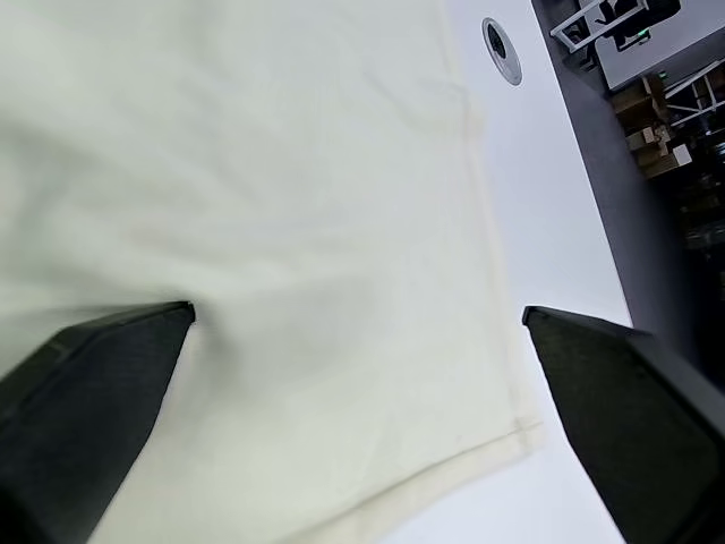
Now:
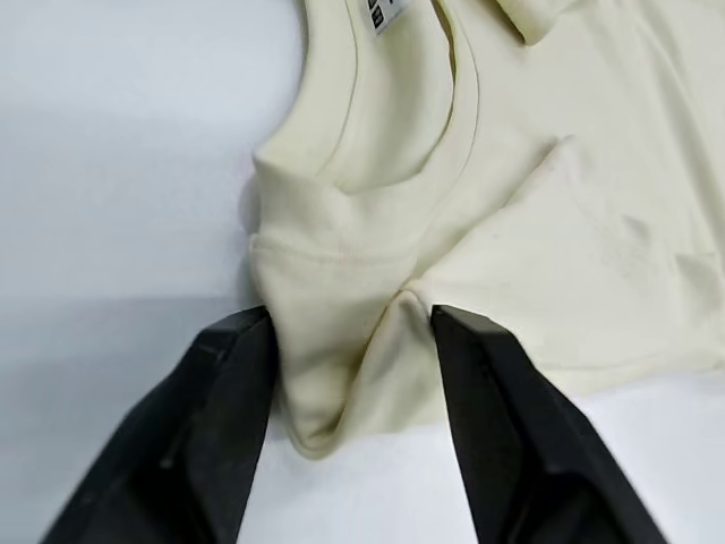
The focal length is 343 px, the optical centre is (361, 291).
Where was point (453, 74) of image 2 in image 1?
out of view
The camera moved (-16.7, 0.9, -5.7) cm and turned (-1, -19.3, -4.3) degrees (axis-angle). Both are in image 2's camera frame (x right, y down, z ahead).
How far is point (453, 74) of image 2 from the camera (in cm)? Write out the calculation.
In image 1: out of view, so can't triangulate
Depth ~ 12.5 cm
